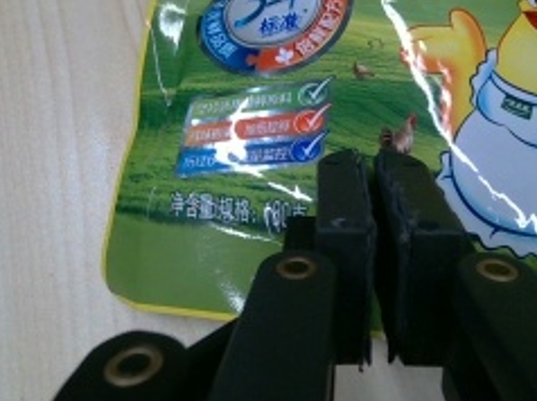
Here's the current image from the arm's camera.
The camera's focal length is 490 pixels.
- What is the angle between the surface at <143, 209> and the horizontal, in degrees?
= 23
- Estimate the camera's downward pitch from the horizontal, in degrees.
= 73
